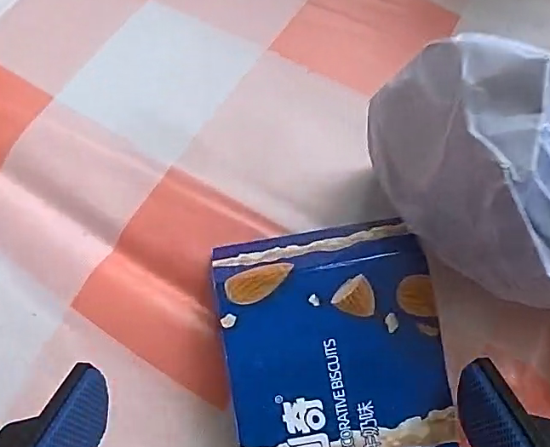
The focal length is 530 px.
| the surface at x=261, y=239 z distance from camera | 157 millimetres |
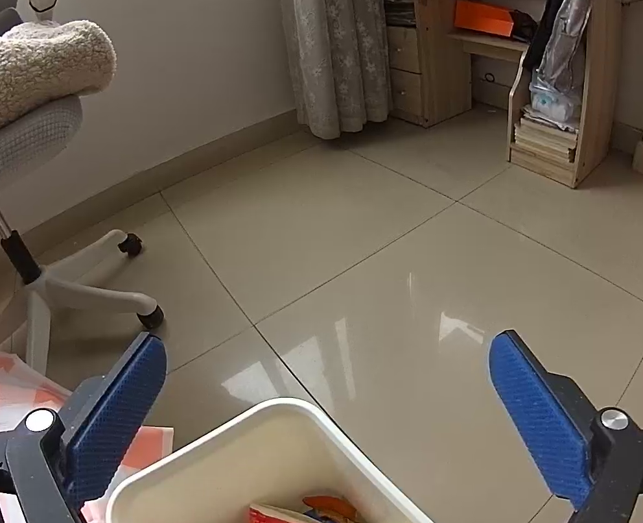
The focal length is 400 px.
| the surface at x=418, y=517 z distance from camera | 238 millimetres |
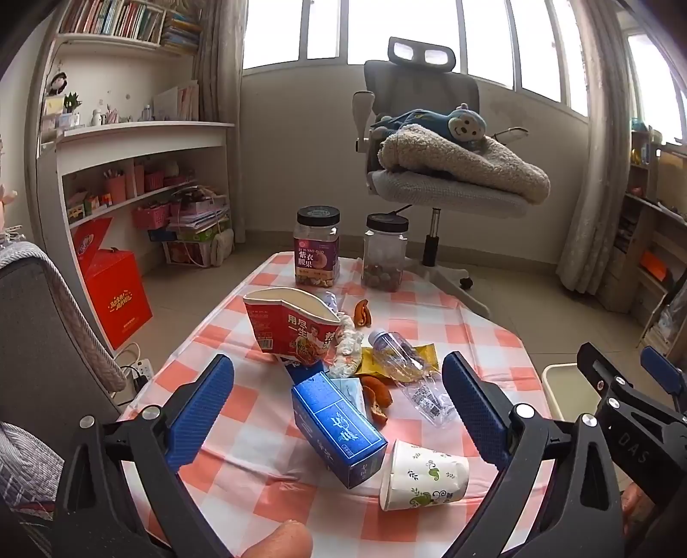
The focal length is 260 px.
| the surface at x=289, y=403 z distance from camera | 324 millimetres |
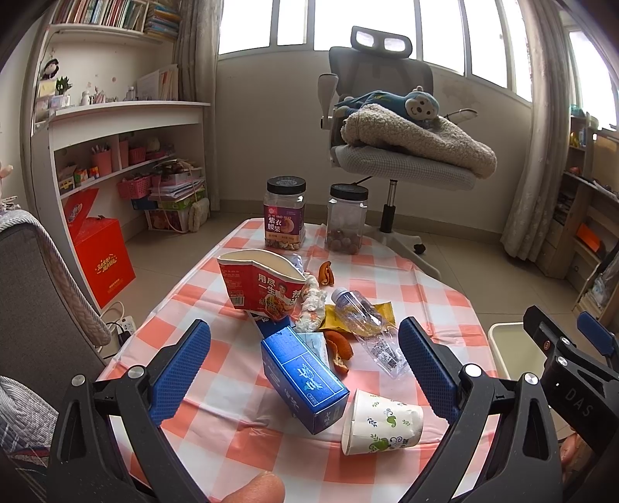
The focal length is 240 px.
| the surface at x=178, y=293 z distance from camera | 429 millimetres |
